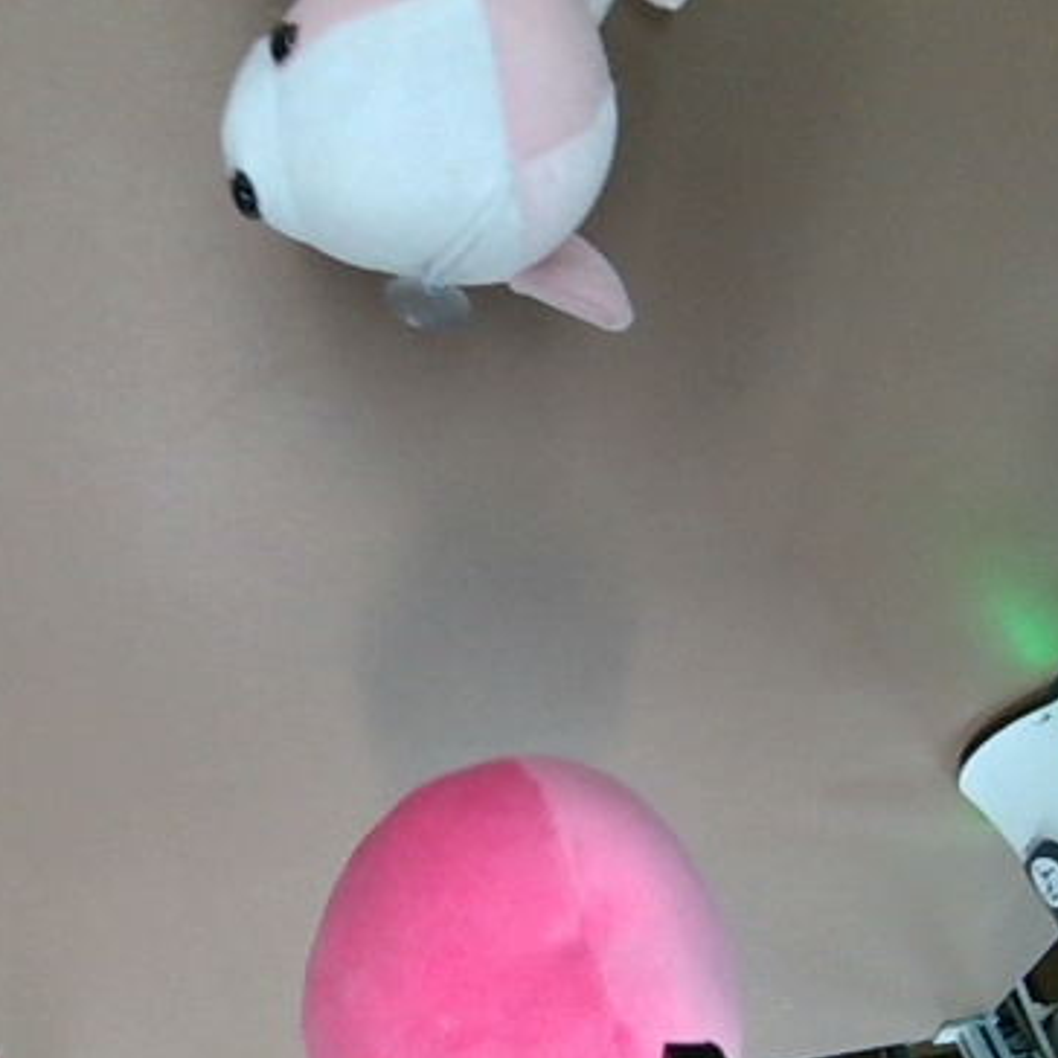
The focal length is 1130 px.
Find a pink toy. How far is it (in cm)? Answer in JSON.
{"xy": [420, 126], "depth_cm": 30.1}
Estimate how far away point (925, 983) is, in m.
1.237
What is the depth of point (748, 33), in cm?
44.9
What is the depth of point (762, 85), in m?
0.466
